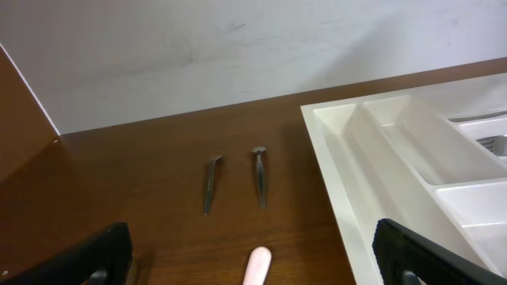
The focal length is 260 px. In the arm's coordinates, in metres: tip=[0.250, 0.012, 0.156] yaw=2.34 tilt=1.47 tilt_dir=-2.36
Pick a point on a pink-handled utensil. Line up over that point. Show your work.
Pink-handled utensil: at (259, 261)
Going straight down, the gripper lands: below the image
Gap right in the image ≈ -0.022 m
Gap up in the image ≈ 0.091 m
Image right, in the arm's axes = (cos(yaw), sin(yaw)) = (cos(2.34), sin(2.34)) = (-0.696, 0.718)
Image up, in the arm's axes = (-sin(yaw), cos(yaw)) = (-0.718, -0.696)
Move = gap right × image right + gap up × image up = -0.022 × (-0.696, 0.718) + 0.091 × (-0.718, -0.696) = (-0.050, -0.079) m
Target = tip + move = (0.250, 0.012) + (-0.050, -0.079) = (0.200, -0.067) m
Distance to move = √((-0.050)² + (-0.079)²) = 0.093 m
Lined up already (within 0.02 m)? 0.093 ≥ 0.02, so no
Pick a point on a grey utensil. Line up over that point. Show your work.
Grey utensil: at (257, 150)
Going straight down, the gripper lands: below the image
Gap right in the image ≈ -0.022 m
Gap up in the image ≈ 0.296 m
Image right, in the arm's axes = (cos(yaw), sin(yaw)) = (cos(2.34), sin(2.34)) = (-0.696, 0.718)
Image up, in the arm's axes = (-sin(yaw), cos(yaw)) = (-0.718, -0.696)
Move = gap right × image right + gap up × image up = -0.022 × (-0.696, 0.718) + 0.296 × (-0.718, -0.696) = (-0.197, -0.222) m
Target = tip + move = (0.250, 0.012) + (-0.197, -0.222) = (0.053, -0.210) m
Distance to move = √((-0.197)² + (-0.222)²) = 0.297 m
Lined up already (within 0.02 m)? 0.297 ≥ 0.02, so no
